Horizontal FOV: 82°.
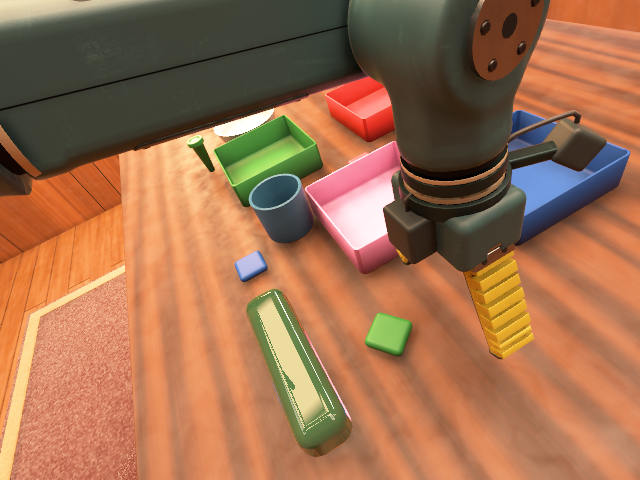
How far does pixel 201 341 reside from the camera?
457 millimetres

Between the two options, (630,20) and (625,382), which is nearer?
(625,382)

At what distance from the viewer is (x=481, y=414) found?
1.041ft

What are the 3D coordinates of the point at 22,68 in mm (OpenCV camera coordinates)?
(-109, -63, 134)

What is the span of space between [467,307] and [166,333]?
0.376 m

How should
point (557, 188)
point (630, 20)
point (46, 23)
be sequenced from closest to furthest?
point (46, 23) < point (557, 188) < point (630, 20)

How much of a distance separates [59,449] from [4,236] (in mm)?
1607

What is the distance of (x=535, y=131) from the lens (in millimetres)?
513

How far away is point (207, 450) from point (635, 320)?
1.393ft

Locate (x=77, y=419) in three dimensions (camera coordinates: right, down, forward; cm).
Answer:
(-88.8, 65.7, 133.3)

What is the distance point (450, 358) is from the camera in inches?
14.07

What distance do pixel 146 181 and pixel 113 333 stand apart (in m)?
1.079

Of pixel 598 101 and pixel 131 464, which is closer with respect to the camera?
pixel 598 101

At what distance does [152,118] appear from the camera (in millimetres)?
165

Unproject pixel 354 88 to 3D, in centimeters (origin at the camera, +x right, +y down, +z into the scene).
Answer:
(7.2, -31.5, 75.6)

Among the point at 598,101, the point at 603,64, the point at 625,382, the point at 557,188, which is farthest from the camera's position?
the point at 603,64

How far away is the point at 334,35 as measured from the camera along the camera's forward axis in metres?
0.190

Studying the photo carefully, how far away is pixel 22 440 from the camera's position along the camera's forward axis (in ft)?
4.387

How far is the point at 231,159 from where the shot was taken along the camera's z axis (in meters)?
0.731

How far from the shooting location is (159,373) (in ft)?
1.448

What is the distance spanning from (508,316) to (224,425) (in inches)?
11.53

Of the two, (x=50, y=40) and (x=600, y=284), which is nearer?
(x=50, y=40)

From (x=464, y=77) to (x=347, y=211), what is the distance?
1.272 ft
